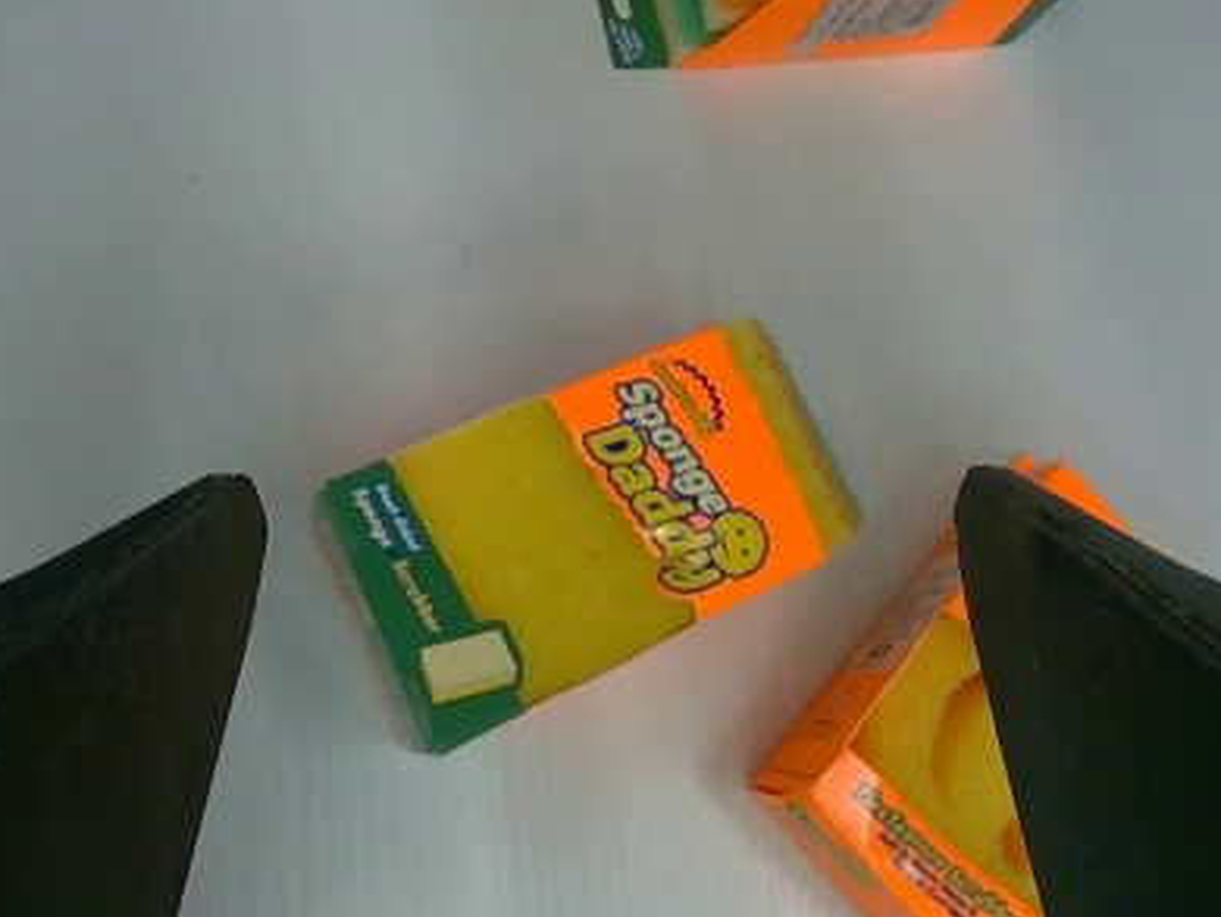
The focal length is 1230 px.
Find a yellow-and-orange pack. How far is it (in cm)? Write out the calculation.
Position in the image: (593, 530)
Opposite edges: (538, 399), (652, 646)
Span in pixels = sqrt((652 - 538)**2 + (646 - 399)**2) = 272 px
True span ~ 6.8 cm
Depth = focal length * true span / span in pixels = 1230 * 6.8 / 272 = 30.8 cm
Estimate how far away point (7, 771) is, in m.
0.090
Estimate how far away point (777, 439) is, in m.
0.325
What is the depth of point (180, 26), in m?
0.387
